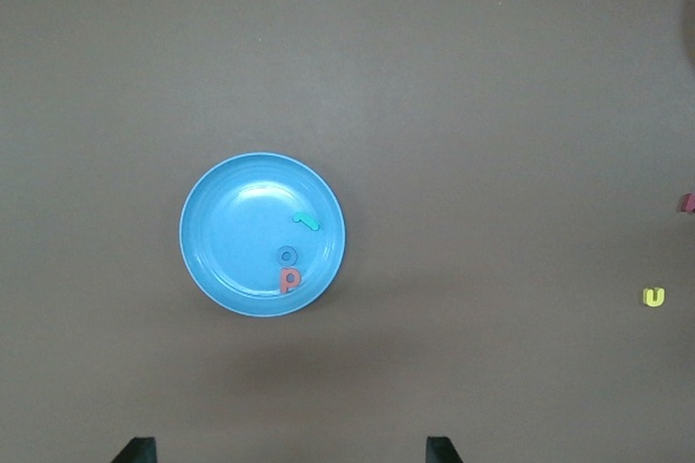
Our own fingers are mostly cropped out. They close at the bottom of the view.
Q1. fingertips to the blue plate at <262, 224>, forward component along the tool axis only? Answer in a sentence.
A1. The remaining forward travel before the fingers are even with the blue plate at <262, 224> is 408 millimetres.

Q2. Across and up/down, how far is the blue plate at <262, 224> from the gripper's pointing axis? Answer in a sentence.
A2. The in-plane displacement from the gripper axis to the blue plate at <262, 224> amounts to 64 millimetres to the left and 88 millimetres up.

